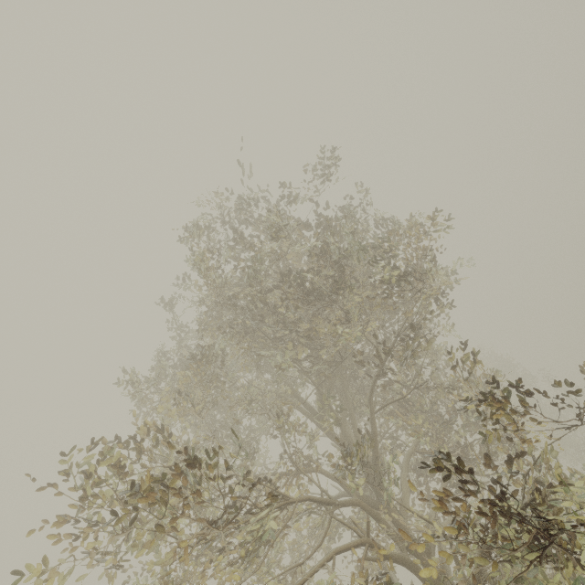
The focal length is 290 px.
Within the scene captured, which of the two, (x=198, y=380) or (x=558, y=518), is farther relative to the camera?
(x=198, y=380)

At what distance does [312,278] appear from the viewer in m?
6.32

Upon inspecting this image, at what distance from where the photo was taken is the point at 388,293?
6.33 meters

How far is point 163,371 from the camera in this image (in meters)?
8.73

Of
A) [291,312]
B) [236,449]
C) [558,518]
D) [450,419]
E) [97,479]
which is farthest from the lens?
[236,449]

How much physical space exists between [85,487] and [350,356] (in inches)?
268

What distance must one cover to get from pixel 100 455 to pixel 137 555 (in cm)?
129

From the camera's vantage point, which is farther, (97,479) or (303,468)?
(303,468)

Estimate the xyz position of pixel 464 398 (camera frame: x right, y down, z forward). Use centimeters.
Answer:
(266, 164, 451)

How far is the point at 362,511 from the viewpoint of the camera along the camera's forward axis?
320 inches

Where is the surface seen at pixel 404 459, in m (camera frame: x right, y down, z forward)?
(3.00, 4.47, 7.84)

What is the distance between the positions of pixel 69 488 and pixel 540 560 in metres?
5.33

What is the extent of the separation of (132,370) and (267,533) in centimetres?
495

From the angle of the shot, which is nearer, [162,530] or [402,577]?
[162,530]

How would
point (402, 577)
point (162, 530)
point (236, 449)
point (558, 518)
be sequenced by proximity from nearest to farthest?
1. point (558, 518)
2. point (162, 530)
3. point (236, 449)
4. point (402, 577)

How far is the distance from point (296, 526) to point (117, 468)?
124 inches

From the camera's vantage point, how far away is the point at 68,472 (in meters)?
3.73

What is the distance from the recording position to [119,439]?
14.6ft

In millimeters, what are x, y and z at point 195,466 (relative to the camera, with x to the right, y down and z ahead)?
(-1135, 2030, 3410)

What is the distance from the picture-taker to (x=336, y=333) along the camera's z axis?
585 cm

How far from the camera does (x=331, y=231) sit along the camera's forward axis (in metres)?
6.24

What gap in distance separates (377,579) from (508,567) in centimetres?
178

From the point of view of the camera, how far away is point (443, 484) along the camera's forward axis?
7988 mm
